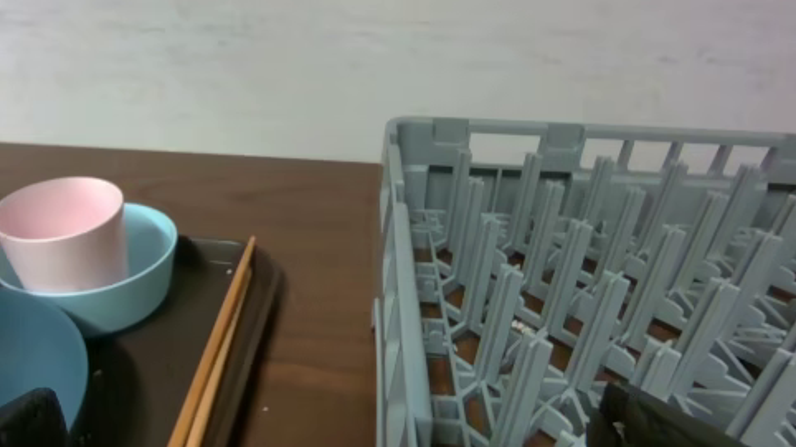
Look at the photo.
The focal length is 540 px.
From which side should air be blown at the grey lattice dishwasher rack at pixel <714, 230> to move it toward the photo's middle, right or left? Answer: right
After turning this image 90 degrees to the right, is the pale pink cup in the bottom or top half? Answer: top
